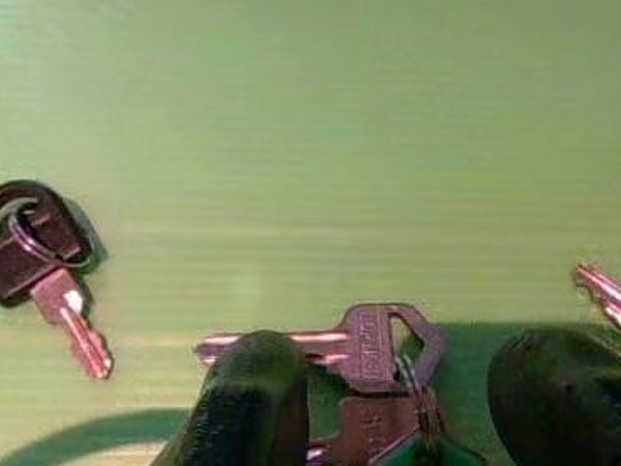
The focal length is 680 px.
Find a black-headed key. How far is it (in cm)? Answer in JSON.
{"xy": [27, 242], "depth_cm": 12.7}
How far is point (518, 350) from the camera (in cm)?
10.6
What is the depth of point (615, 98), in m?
0.161
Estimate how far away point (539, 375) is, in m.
0.091
